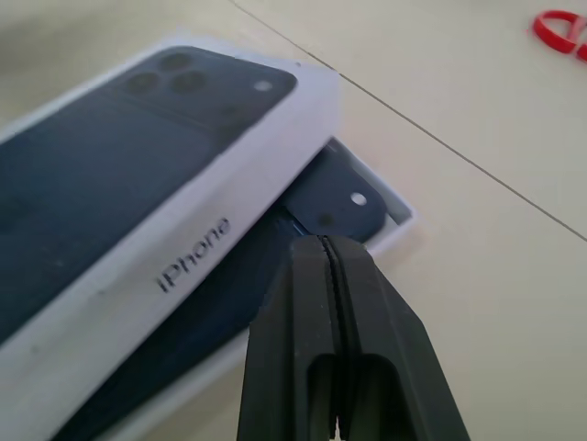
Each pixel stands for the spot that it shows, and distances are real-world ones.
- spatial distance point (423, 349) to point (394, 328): 6 millimetres
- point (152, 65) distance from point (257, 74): 56 millimetres
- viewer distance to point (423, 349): 61 millimetres
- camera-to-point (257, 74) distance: 148 millimetres
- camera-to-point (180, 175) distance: 116 millimetres
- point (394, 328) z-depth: 62 millimetres
